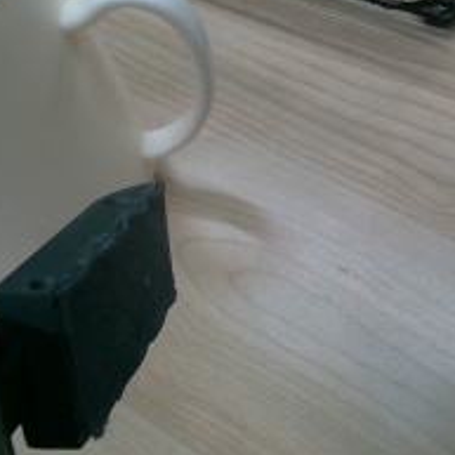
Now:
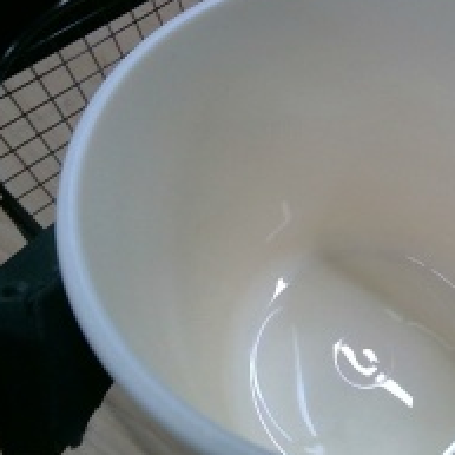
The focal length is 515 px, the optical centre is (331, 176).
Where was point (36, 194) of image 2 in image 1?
out of view
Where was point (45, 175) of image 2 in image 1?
out of view
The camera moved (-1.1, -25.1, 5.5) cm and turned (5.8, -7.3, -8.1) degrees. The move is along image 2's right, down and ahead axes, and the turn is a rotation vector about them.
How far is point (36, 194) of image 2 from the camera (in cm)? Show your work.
In image 1: out of view, so can't triangulate
Depth by eye ≈ 36.2 cm
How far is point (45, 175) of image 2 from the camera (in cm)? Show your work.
In image 1: out of view, so can't triangulate
Depth by eye ≈ 37.3 cm
